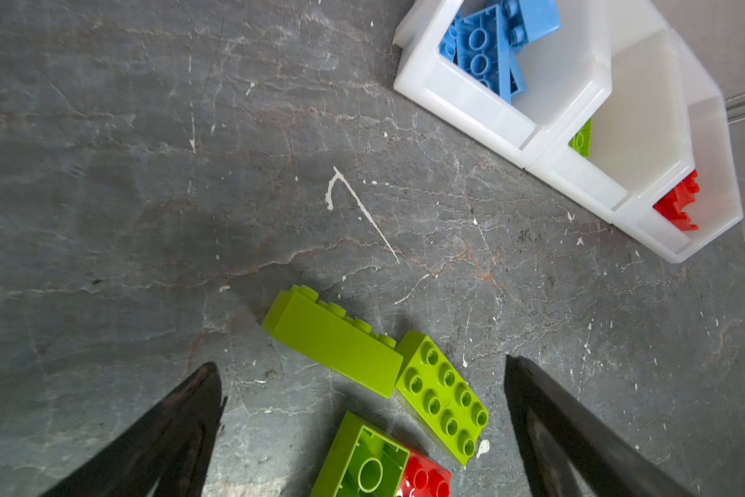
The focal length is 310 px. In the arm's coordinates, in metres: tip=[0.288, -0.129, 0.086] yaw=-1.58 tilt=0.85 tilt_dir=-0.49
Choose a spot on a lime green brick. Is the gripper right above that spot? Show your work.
Lime green brick: at (364, 465)
Going straight down, the gripper lands at: (318, 362)
Offset right in the picture ≈ 0.028 m
Offset up in the picture ≈ -0.046 m
Picture right, in the arm's axes = (cos(yaw), sin(yaw)) = (cos(-1.58), sin(-1.58)) = (-0.009, -1.000)
Picture up, in the arm's axes = (-sin(yaw), cos(yaw)) = (1.000, -0.009)
Move = offset right × picture right + offset up × picture up = 0.028 × (-0.009, -1.000) + (-0.046) × (1.000, -0.009) = (-0.046, -0.028) m
Goal = tip + move = (0.288, -0.129) + (-0.046, -0.028) = (0.242, -0.157) m
Distance to move = √((-0.046)² + (-0.028)²) = 0.054 m
Lined up (within 0.02 m)? 0.054 ≥ 0.02, so no
